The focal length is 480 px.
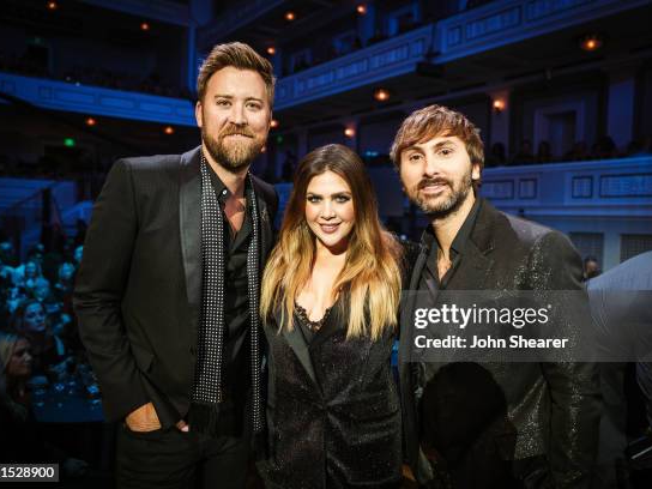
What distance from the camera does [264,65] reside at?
1790 mm

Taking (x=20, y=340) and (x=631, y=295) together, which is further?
(x=20, y=340)

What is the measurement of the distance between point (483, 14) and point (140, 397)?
410 inches

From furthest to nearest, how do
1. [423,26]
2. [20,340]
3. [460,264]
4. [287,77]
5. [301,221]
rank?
[287,77], [423,26], [20,340], [301,221], [460,264]

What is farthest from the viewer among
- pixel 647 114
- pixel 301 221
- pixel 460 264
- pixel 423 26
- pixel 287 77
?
pixel 287 77

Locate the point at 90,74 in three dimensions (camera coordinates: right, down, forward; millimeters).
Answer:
(-8408, -6058, 17167)

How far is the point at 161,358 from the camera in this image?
64.6 inches

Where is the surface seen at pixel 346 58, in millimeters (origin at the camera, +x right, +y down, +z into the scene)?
(587, -5199, 13281)

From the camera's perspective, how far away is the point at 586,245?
9.14m

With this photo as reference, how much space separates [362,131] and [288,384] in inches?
573

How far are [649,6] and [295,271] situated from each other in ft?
27.8

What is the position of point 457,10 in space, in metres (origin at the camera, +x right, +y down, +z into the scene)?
(3.40, -6.08, 12.29)

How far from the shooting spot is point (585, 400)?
1.52 m

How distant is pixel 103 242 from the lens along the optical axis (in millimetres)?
1580

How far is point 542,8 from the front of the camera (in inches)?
342

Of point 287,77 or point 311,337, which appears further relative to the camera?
point 287,77

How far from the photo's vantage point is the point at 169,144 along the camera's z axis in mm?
20575

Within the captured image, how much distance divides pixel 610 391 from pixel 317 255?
5.55 feet

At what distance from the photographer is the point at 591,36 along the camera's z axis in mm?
8440

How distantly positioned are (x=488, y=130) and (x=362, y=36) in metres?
5.75

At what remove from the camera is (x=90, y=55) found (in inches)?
775

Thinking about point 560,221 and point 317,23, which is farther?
point 317,23

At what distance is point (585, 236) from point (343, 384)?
29.2 feet
